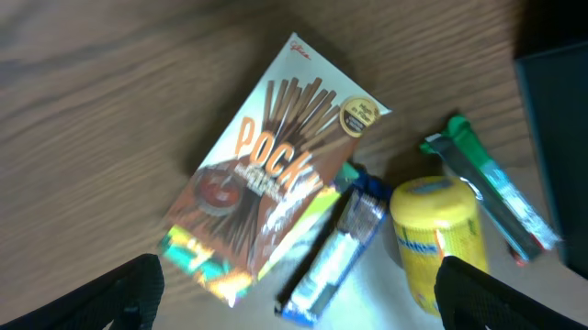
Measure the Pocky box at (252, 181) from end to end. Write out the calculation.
Physical size ≈ 14.3 cm
Edges: (202, 243), (341, 72)
Size in pixels = sqrt((341 - 202)^2 + (243 - 72)^2) = 220 px
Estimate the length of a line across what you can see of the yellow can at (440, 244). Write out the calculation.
Physical size ≈ 5.4 cm
Edges: (401, 253), (481, 235)
Size in pixels = sqrt((481 - 401)^2 + (253 - 235)^2) = 82 px
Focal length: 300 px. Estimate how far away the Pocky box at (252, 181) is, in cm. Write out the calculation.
Distance = focal length * physical size / size in pixels = 300 * 14.3 / 220 = 19.5 cm
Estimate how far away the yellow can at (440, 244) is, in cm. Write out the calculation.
Distance = focal length * physical size / size in pixels = 300 * 5.4 / 82 = 19.8 cm
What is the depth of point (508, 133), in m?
0.232
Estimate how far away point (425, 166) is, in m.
0.240
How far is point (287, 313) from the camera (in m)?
0.251
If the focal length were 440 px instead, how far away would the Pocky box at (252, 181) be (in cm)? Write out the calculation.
Distance = focal length * physical size / size in pixels = 440 * 14.3 / 220 = 28.6 cm
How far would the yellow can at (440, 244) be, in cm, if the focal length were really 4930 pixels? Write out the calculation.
Distance = focal length * physical size / size in pixels = 4930 * 5.4 / 82 = 324.7 cm
